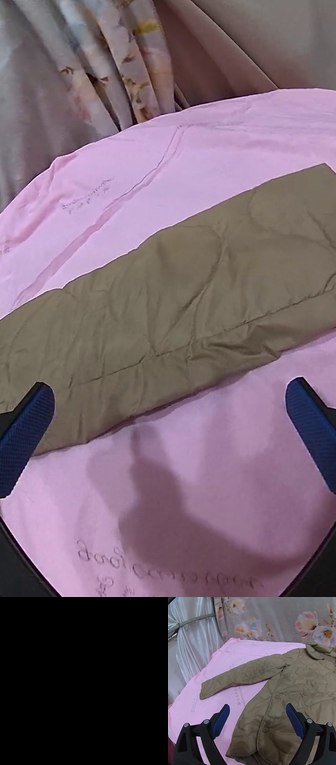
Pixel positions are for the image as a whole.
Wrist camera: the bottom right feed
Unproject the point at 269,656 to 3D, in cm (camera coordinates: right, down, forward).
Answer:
(9.0, -13.1, 39.8)

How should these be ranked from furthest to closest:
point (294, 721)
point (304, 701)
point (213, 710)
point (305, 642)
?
1. point (305, 642)
2. point (213, 710)
3. point (304, 701)
4. point (294, 721)

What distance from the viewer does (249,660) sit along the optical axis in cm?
44.9

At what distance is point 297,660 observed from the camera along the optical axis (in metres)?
0.315

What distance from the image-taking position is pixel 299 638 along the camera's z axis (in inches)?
18.03

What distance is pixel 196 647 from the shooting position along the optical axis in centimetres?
47.1

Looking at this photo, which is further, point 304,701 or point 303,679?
point 303,679

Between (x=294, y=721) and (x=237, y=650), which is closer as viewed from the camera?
(x=294, y=721)

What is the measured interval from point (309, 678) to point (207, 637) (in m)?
0.740

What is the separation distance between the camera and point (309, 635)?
392mm

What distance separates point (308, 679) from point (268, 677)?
0.146 m

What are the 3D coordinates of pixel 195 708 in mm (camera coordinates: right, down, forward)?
(-251, 114, 269)

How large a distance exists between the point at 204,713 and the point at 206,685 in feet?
0.485

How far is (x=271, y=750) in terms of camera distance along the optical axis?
4.08 inches

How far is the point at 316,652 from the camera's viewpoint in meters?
0.299

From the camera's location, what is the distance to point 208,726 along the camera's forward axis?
2.51 inches

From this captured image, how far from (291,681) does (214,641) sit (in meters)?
0.700
